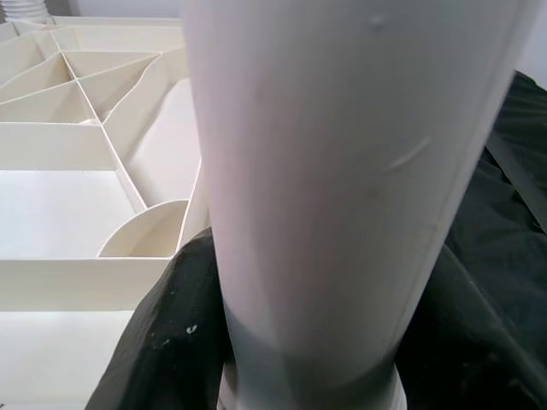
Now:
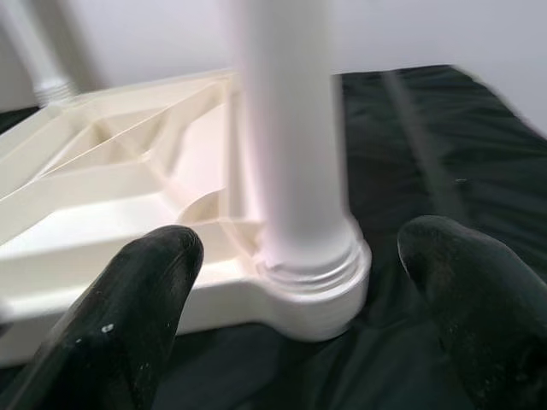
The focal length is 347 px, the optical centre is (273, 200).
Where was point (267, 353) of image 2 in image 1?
out of view
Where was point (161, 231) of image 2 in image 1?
on the gripper
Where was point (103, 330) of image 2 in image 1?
on the gripper
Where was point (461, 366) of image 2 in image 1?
on the gripper
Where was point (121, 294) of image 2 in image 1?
on the gripper
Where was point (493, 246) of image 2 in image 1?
on the gripper
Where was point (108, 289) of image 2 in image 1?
on the gripper
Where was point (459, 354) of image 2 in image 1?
on the gripper
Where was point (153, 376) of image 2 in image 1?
on the gripper
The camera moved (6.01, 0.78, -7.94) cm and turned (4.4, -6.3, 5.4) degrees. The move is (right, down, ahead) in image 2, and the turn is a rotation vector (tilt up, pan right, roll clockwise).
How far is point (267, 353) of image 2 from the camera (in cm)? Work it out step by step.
In image 1: out of view, so can't triangulate
Depth by eye: about 17.0 cm
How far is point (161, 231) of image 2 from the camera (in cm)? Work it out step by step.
In image 1: it moves with the camera, so can't triangulate
Depth by eye: about 8.8 cm
